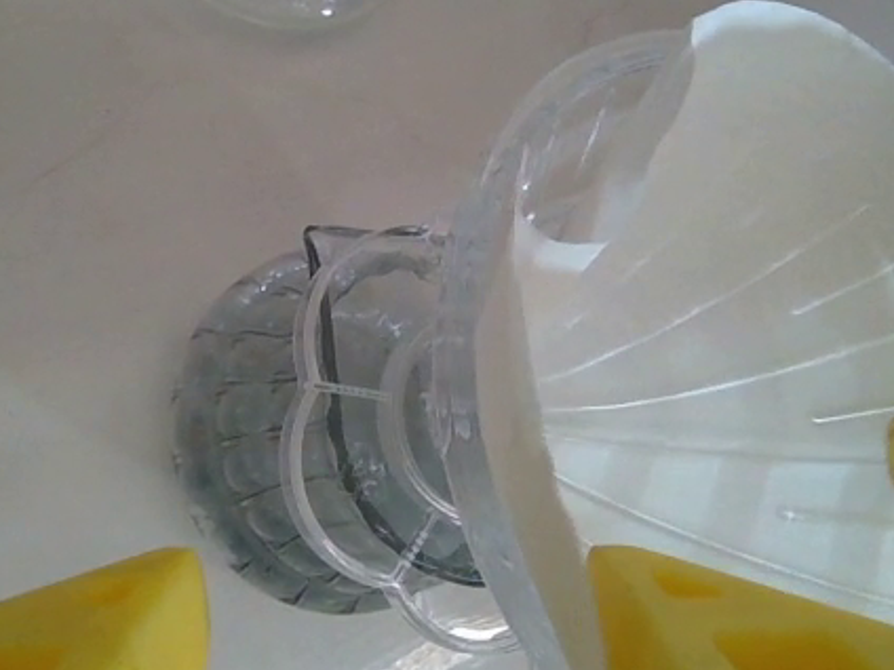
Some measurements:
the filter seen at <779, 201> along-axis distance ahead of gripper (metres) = 0.06
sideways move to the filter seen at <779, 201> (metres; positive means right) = +0.07
